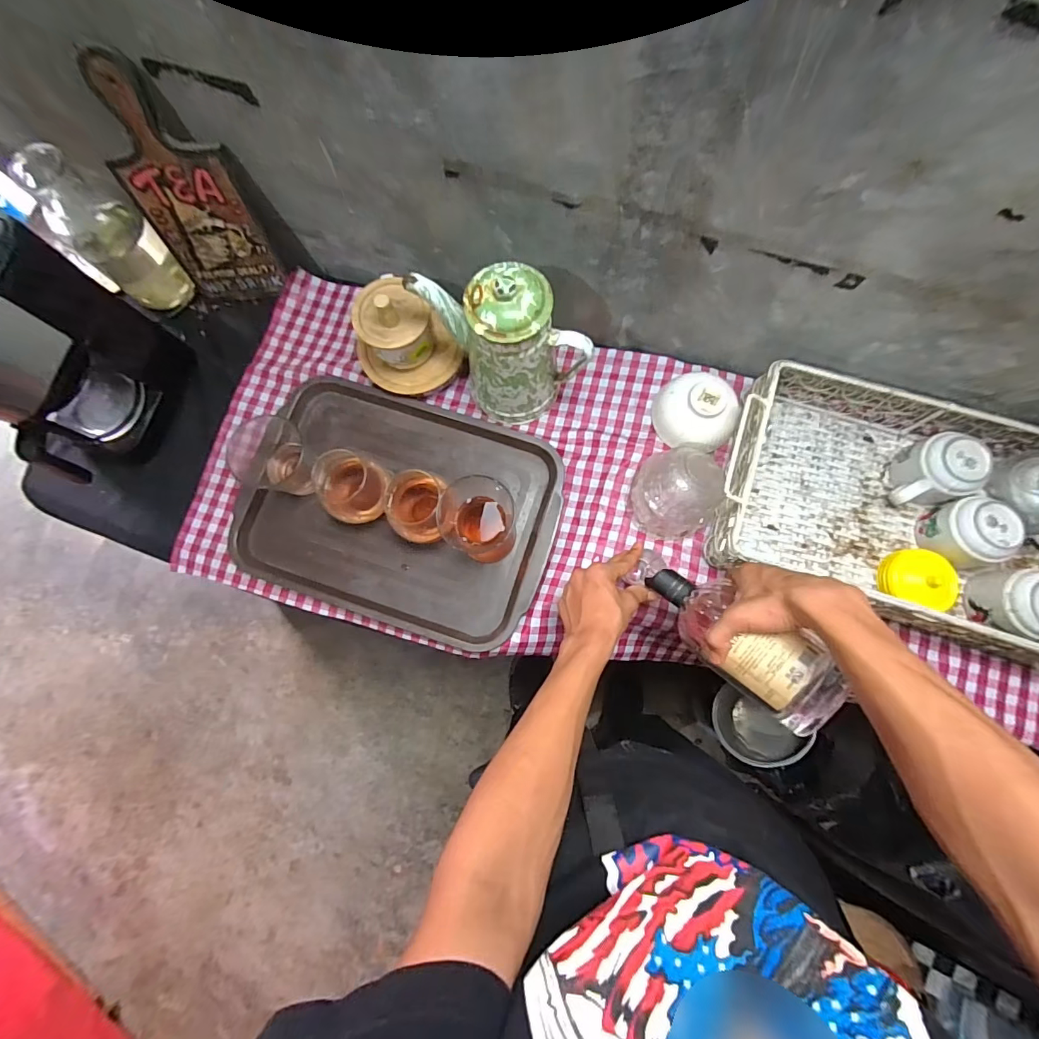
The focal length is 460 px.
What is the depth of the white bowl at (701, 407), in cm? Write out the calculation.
Endpoints: (650, 411), (740, 411)
Real size ≈ 11.9 cm
Size in pixels = 740 - 650 = 90 px
Depth = focal length · real size / size in pixels = 460 · 11.9 / 90 = 60.8 cm
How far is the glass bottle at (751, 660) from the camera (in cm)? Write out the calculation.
Endpoints: (647, 569), (829, 720)
Real size ≈ 24.1 cm
Size in pixels = √((829 - 647)² + (720 - 569)²) = 236 px
Depth = focal length · real size / size in pixels = 460 · 24.1 / 236 = 47.0 cm
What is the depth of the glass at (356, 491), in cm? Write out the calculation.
Endpoints: (312, 480), (390, 480)
Real size ≈ 10.2 cm
Size in pixels = 390 - 312 = 78 px
Depth = focal length · real size / size in pixels = 460 · 10.2 / 78 = 60.2 cm
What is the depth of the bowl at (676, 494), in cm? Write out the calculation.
Endpoints: (629, 494), (724, 494)
Real size ≈ 12.0 cm
Size in pixels = 724 - 629 = 95 px
Depth = focal length · real size / size in pixels = 460 · 12.0 / 95 = 58.1 cm
